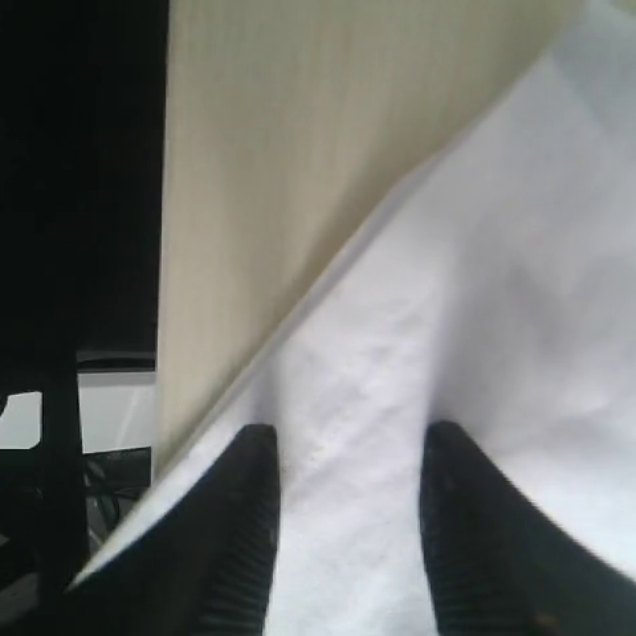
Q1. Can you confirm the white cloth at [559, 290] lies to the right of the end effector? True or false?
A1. True.

